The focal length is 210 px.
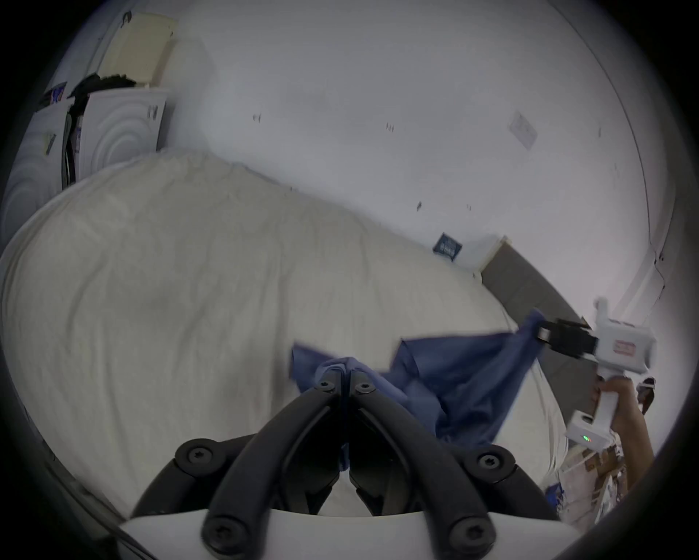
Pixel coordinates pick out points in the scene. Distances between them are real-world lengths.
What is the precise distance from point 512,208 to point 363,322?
129.6cm

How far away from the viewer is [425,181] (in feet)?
3.193

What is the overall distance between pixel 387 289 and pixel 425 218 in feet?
2.435

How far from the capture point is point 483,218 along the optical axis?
1.072 meters

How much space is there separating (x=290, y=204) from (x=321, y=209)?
14.5 cm

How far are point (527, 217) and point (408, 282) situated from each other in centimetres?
118.3

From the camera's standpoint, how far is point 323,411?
0.235 feet

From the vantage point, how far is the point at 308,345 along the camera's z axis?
31.6 centimetres

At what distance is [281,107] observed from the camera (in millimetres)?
752

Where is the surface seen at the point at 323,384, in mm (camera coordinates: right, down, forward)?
(-13, 50, 92)

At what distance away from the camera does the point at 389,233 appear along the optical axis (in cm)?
98.6

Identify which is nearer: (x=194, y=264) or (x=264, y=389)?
(x=264, y=389)

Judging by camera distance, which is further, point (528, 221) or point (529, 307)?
point (528, 221)

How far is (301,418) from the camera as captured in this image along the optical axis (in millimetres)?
64

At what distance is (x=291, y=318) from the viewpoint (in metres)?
0.339

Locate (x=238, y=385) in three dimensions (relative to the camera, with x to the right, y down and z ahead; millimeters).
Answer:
(-141, 132, 217)

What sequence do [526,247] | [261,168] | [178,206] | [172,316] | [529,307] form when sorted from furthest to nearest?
[526,247] → [261,168] → [529,307] → [178,206] → [172,316]

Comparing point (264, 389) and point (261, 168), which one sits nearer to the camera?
point (264, 389)

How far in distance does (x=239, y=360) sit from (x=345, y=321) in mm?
209

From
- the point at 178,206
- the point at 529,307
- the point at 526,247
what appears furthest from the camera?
the point at 526,247

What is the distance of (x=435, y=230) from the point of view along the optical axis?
1.133m

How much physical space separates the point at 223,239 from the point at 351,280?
314mm

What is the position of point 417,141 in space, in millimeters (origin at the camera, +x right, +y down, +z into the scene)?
(338, -699, 855)
